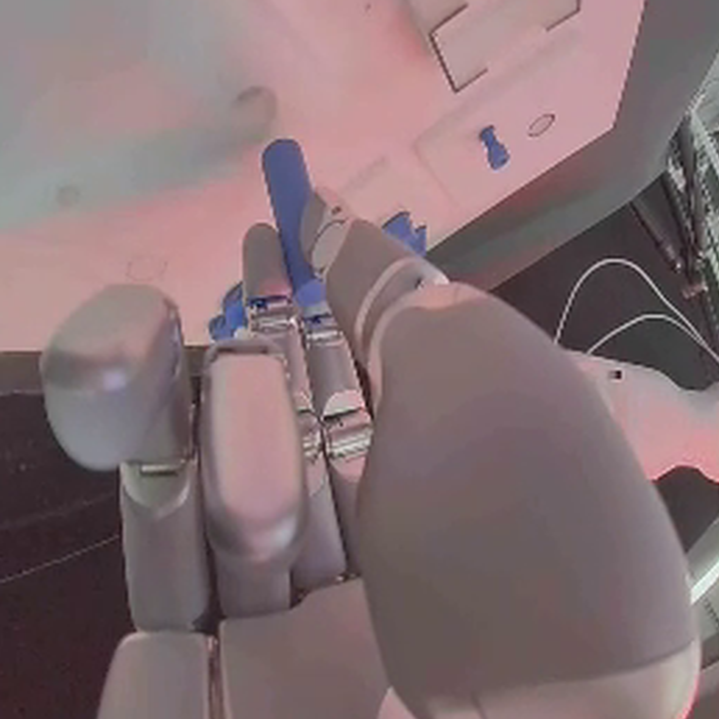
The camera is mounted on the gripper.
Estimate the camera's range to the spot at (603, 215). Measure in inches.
23.5 inches.
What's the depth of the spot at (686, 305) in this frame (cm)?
58.1 centimetres.
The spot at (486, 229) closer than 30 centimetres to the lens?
No.
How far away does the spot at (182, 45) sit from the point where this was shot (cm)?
10.4 centimetres.
